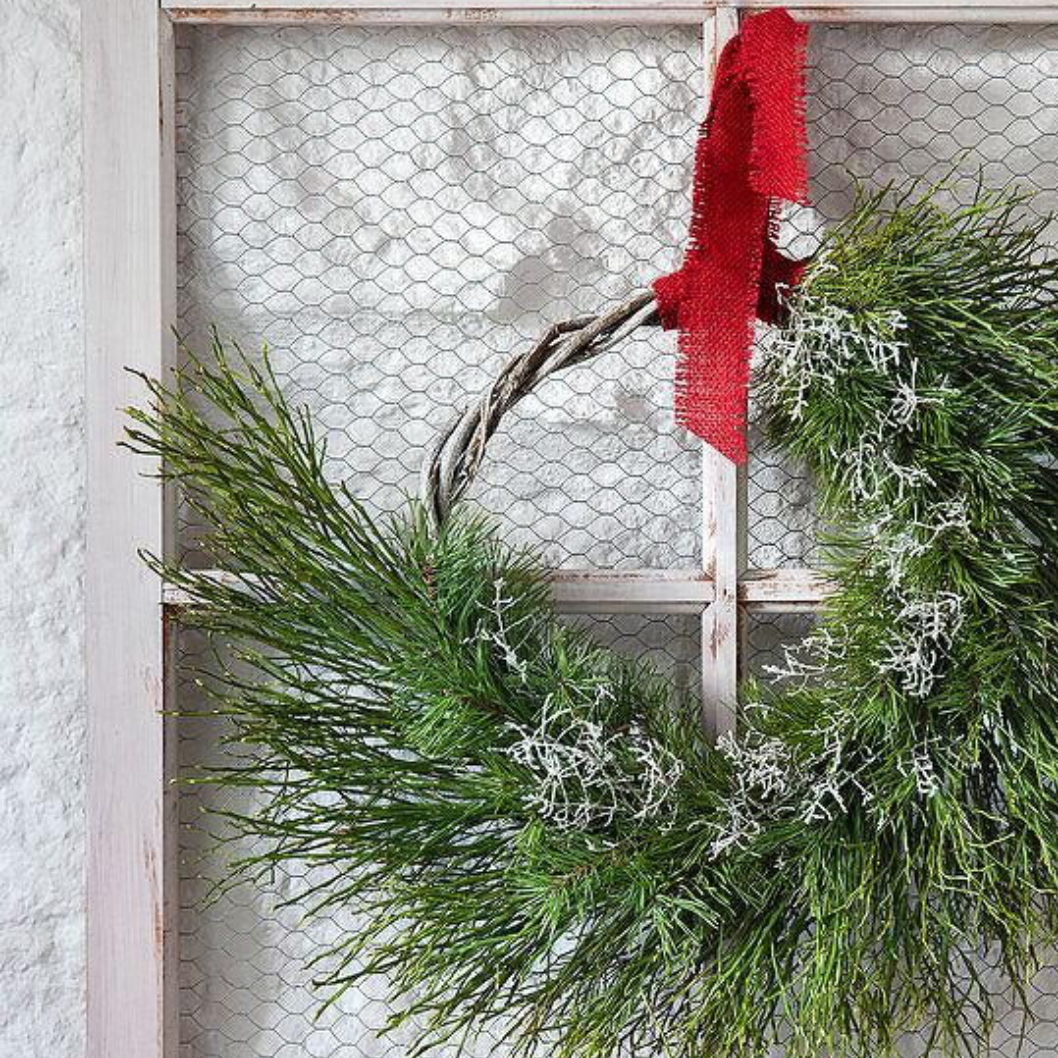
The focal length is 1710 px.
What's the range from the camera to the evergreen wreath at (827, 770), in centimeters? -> 77.6cm.
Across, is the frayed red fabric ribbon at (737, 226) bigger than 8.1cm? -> No.
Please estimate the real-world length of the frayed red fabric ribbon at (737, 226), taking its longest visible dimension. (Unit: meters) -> 0.200m.
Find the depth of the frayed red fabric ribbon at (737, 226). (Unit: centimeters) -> 77.8cm.
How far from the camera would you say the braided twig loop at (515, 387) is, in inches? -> 31.5in.
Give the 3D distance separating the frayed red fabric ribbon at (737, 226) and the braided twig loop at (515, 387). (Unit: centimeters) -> 12.7cm.
